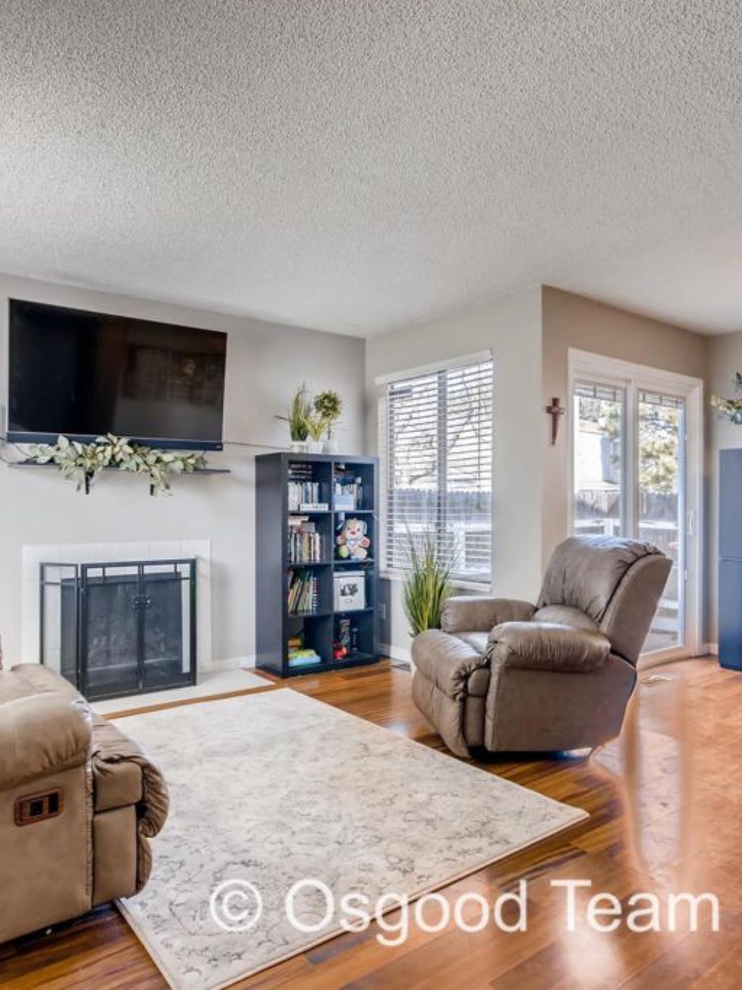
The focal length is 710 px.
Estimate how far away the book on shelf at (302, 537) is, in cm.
502.7
